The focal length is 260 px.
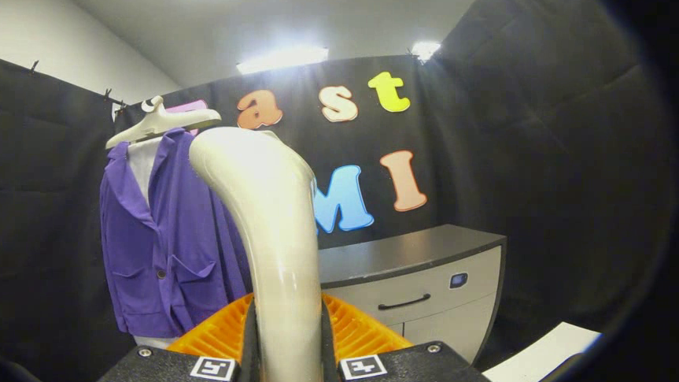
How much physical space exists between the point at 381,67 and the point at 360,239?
104.6cm

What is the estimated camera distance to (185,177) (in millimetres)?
500

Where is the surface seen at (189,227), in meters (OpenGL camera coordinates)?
(-0.317, -0.093, -0.480)

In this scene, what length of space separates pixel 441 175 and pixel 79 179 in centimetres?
172.6

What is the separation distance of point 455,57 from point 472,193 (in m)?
0.704

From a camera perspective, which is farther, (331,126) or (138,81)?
(138,81)

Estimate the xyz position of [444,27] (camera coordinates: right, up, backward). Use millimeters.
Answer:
(1564, 2411, -2550)

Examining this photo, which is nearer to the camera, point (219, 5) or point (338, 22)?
point (219, 5)

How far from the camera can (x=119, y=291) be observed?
1.401 ft

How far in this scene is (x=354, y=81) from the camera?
125.4 centimetres

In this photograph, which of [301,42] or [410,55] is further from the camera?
[301,42]

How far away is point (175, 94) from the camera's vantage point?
3.690ft

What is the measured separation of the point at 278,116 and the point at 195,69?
8.961 ft

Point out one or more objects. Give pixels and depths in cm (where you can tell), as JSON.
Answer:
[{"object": "pale hanger", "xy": [161, 123]}, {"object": "black cloth wall", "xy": [12, 205]}, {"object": "garment steamer", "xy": [271, 244], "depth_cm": 11.3}, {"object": "purple shirt", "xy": [161, 244], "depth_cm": 44.5}, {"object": "grey cabinet", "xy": [429, 282], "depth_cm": 48.4}]

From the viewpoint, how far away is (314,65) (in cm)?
127.0

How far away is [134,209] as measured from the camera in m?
0.447

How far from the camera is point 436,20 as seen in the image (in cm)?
242.3

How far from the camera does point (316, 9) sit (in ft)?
6.958
